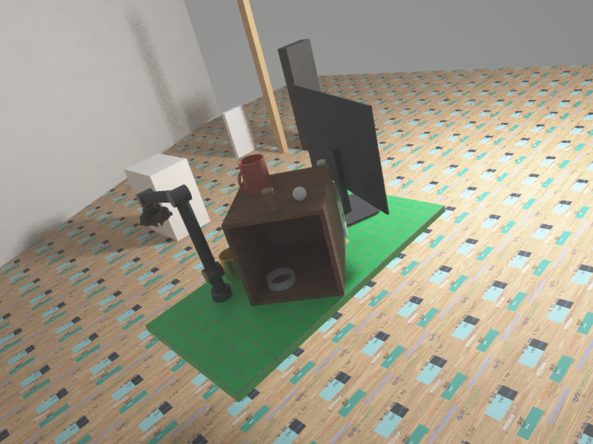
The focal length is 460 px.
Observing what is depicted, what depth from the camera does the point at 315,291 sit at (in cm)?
141.6

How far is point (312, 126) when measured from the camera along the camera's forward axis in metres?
1.855

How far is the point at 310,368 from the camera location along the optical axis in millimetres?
2031

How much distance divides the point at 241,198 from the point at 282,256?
30.5 cm

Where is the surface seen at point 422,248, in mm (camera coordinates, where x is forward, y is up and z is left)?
(2614, -151, -719)

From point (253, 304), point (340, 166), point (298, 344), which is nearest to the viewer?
point (298, 344)

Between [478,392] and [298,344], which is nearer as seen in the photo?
[298,344]

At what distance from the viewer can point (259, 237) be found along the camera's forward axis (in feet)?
5.271

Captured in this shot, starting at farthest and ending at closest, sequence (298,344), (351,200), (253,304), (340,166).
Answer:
(351,200), (340,166), (253,304), (298,344)

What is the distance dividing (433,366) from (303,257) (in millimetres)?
771

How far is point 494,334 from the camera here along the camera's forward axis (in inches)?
76.72

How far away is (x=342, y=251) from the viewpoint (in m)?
1.500

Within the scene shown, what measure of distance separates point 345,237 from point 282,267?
0.268 meters

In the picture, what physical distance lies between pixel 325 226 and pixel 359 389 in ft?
3.018

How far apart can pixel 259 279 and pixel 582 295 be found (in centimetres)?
148.0

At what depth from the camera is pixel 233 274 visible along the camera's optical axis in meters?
1.585

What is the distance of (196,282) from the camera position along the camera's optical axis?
113.33 inches

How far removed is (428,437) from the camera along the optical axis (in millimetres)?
1621

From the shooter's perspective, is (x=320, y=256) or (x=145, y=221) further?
(x=145, y=221)

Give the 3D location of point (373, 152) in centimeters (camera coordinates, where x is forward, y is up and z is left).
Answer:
(145.1, 22.3, -24.4)

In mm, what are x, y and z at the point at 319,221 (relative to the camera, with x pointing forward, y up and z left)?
(1626, 1, -80)

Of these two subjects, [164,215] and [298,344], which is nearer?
[298,344]

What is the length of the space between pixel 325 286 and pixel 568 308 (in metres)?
1.228
